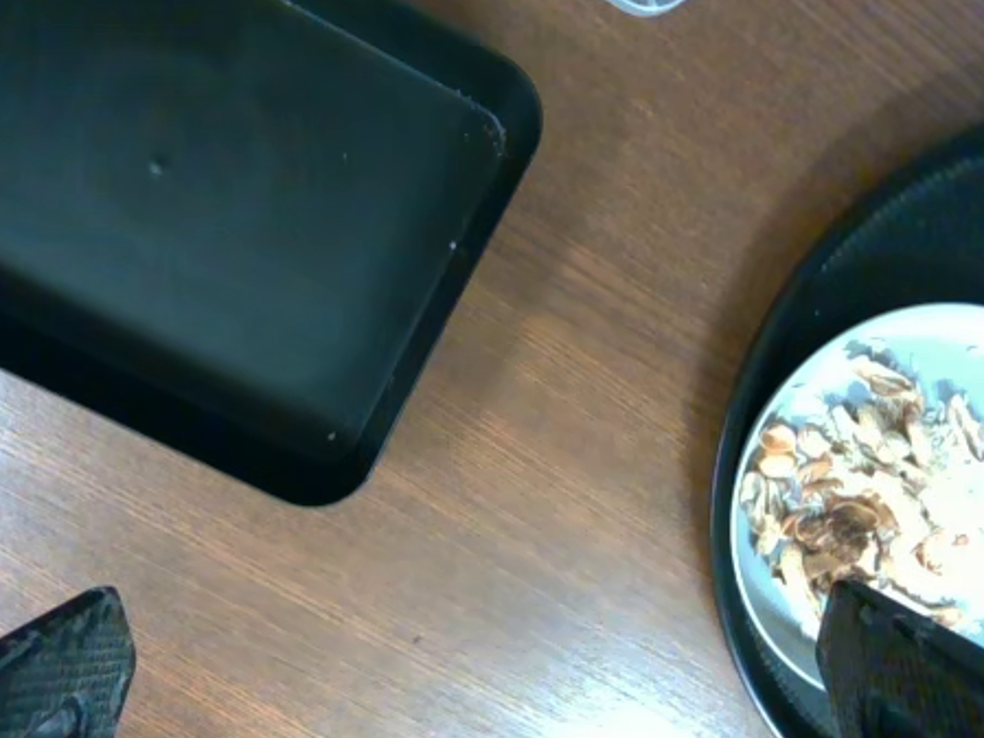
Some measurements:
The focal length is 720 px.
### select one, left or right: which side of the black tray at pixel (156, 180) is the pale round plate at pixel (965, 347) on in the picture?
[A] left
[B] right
B

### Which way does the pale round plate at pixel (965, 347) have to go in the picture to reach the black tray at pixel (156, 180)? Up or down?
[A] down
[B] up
B

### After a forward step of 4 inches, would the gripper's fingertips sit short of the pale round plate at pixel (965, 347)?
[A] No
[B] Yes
B

